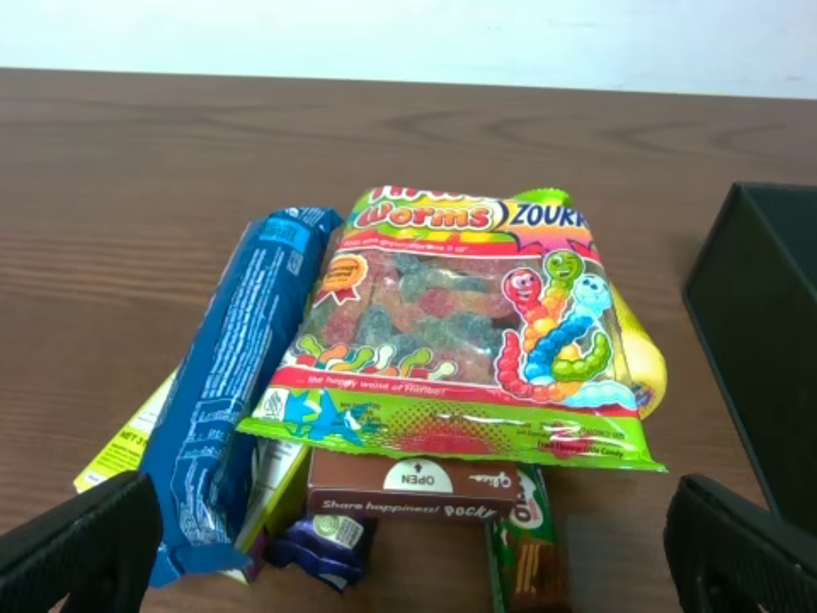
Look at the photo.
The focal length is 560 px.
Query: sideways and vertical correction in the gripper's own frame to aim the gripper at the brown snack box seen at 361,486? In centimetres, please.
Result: 1.6 centimetres to the left / 6.7 centimetres down.
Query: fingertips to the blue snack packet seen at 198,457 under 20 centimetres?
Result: Yes.
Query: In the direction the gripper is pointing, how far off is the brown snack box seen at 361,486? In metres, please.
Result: 0.074 metres.
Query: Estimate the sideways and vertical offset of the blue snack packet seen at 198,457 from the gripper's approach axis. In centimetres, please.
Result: 7.0 centimetres to the left / 5.3 centimetres down.
